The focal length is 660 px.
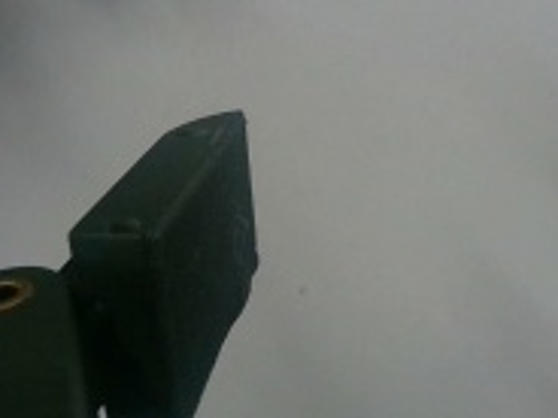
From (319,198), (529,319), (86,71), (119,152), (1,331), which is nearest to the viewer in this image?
(1,331)

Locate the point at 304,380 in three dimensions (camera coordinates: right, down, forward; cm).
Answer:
(0.9, 5.3, 21.2)

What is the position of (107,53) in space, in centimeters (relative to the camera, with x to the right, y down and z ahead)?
(-7.6, -7.2, 31.9)

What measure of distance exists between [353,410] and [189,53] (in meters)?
0.170

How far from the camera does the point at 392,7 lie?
0.831 ft

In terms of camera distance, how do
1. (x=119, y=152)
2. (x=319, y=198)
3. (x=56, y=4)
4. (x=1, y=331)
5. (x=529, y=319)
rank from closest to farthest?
(x=1, y=331) → (x=529, y=319) → (x=319, y=198) → (x=119, y=152) → (x=56, y=4)

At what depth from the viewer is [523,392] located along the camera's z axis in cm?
17.8

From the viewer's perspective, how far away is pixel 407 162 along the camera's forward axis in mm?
224

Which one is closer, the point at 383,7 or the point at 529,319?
the point at 529,319

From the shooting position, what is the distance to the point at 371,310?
0.688 feet

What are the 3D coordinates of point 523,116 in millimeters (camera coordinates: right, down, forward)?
(81, -31, 209)

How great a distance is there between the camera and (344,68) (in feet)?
0.829

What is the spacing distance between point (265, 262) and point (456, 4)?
0.120 m

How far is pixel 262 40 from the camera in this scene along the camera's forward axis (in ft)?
0.912

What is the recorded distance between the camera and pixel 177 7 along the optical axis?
0.311 meters

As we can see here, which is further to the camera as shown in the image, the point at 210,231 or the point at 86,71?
the point at 86,71

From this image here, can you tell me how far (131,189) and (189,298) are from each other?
0.015m

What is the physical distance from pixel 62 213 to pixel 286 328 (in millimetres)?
118

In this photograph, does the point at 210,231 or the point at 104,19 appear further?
the point at 104,19

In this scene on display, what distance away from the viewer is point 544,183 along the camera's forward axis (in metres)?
0.197

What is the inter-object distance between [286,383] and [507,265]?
3.10 inches

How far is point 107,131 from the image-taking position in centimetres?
29.7

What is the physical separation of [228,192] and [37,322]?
0.103ft
